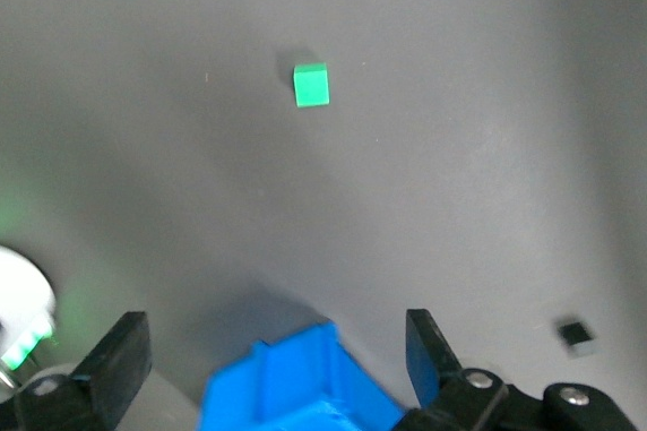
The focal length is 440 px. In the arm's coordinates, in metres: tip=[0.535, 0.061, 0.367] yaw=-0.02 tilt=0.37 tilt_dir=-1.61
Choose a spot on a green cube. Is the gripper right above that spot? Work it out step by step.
Green cube: pixel (312, 85)
Where the gripper would land: (297, 86)
Gap right in the picture ~ 0.017 m
Gap up in the picture ~ 0.000 m
Picture right, in the arm's axes = (cos(yaw), sin(yaw)) = (cos(-0.02), sin(-0.02)) = (1.000, -0.020)
Picture up, in the arm's axes = (-sin(yaw), cos(yaw)) = (0.020, 1.000)
Move = gap right * picture right + gap up * picture up = 0.017 * (1.000, -0.020) + 0.000 * (0.020, 1.000) = (0.017, 0.000) m
New position = tip + move = (0.535, 0.061) + (0.017, 0.000) = (0.552, 0.061) m
Length of the move = sqrt(0.017**2 + 0.000**2) = 0.017 m
Lined up (within 0.02 m)? 0.017 < 0.02, so yes
